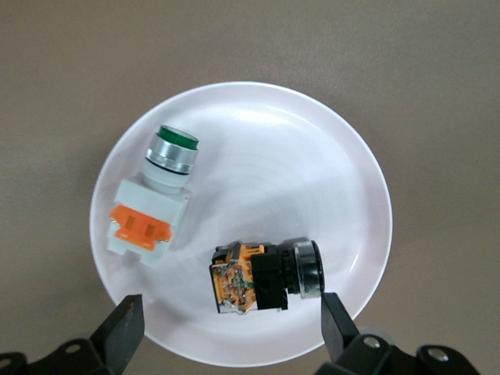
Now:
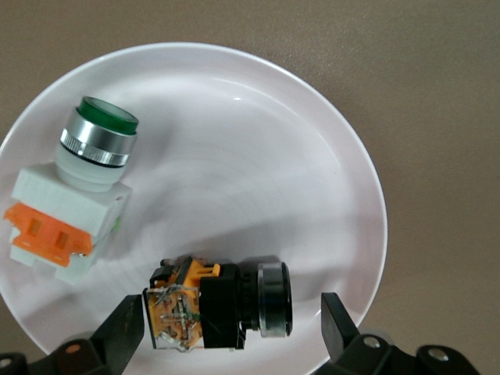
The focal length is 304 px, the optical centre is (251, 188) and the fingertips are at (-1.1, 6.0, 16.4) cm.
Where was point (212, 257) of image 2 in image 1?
[256, 242]
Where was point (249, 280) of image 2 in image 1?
[288, 254]
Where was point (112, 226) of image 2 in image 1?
[179, 221]
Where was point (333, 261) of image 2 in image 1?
[352, 238]
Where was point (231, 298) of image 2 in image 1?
[277, 267]
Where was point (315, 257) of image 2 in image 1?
[337, 236]
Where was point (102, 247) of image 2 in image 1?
[174, 237]
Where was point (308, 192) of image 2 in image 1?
[327, 185]
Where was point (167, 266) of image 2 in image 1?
[222, 250]
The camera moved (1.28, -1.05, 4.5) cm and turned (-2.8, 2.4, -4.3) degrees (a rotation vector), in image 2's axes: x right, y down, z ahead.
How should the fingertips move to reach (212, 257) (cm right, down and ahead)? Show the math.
Match in image 1: (256, 242)
Lens distortion: small
Corrected for the turn = (256, 242) rotated by (2.8, -2.4, 4.3) degrees = (240, 227)
Shift in y = 227 − 257 = -30 px
Pixels from centre = 227 − 188 = 39 px
Depth = (focal length × move down − pixels from centre × move ahead) / shift = (304 × (-1.05) − 39 × 4.5) / (-30) = (-319.2 − 175.5) / (-30) = -494.7 / (-30) = 16.5 cm
Right of the camera = (x − centre x) × depth / focal length = (212 − 251) × 16.5 / 304 = -2.1 cm
Down from the camera = (y − centre y) × depth / focal length = (257 − 188) × 16.5 / 304 = 3.7 cm
Offset = (right, down, depth) − fingertips = (-2.1, 3.7, 16.5) − (-1.1, 6.0, 16.4) = (-1.0, -2.3, 0.1) cm
Is that point where the fingertips would close? no
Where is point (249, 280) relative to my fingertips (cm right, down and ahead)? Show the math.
Match in image 1: (288, 254)
Lens distortion: small
Corrected for the turn = (288, 254) rotated by (2.8, -2.4, 4.3) degrees = (270, 240)
Shift in y = 240 − 280 = -40 px
Pixels from centre = 240 − 188 = 52 px
Depth = (focal length × move down − pixels from centre × move ahead) / shift = (304 × (-1.05) − 52 × 4.5) / (-40) = (-319.2 − 234) / (-40) = -553.2 / (-40) = 13.8 cm
Right of the camera = (x − centre x) × depth / focal length = (249 − 251) × 13.8 / 304 = -0.1 cm
Down from the camera = (y − centre y) × depth / focal length = (280 − 188) × 13.8 / 304 = 4.2 cm
Offset = (right, down, depth) − fingertips = (-0.1, 4.2, 13.8) − (-1.1, 6.0, 16.4) = (1.0, -1.8, -2.6) cm
Is that point where the fingertips would close? no
